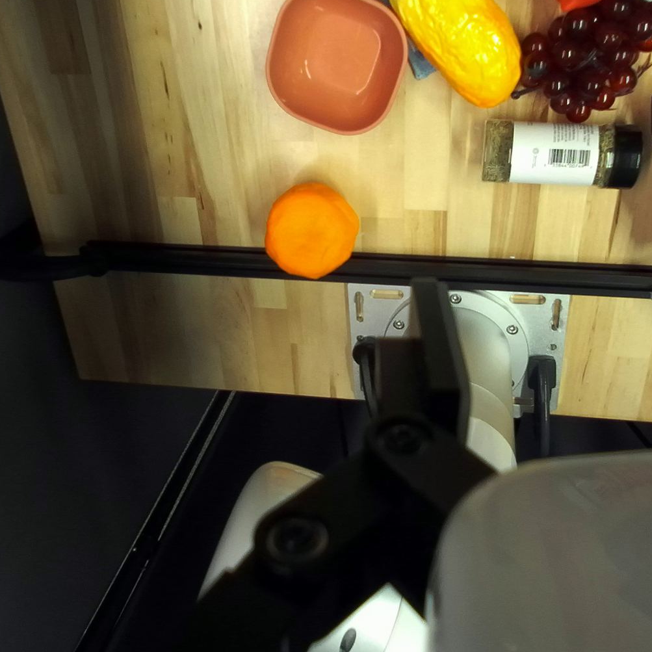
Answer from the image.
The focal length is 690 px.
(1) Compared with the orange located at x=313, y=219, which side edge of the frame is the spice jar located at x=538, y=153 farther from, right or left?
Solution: left
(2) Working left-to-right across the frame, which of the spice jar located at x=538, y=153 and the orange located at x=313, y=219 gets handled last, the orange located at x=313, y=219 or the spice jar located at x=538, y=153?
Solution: the spice jar
